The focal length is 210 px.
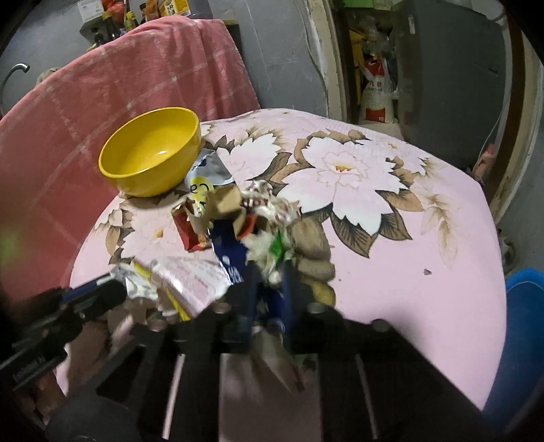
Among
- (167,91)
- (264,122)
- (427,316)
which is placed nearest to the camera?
(427,316)

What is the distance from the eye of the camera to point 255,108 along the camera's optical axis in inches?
20.49

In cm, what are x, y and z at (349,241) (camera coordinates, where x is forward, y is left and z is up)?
(14.5, -6.0, -1.9)

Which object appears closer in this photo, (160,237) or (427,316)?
(427,316)

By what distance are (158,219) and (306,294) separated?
18.2 cm

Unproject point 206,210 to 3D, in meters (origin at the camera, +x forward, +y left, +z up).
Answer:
(0.129, 0.039, 0.004)

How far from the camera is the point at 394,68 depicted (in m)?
0.908

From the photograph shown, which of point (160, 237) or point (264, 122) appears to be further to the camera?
point (264, 122)

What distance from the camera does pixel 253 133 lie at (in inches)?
9.44

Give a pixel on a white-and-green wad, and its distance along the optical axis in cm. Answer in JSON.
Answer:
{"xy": [272, 252], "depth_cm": 12.4}

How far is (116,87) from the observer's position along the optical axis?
0.676 ft

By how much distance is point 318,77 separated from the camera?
468 mm

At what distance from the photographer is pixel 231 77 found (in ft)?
1.341

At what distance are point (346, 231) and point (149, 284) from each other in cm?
14.5

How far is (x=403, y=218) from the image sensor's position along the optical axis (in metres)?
0.136

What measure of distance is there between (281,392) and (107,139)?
35.0 cm

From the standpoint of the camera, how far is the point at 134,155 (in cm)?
25.0

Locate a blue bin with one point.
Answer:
[524,306]

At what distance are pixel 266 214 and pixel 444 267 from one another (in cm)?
13.7
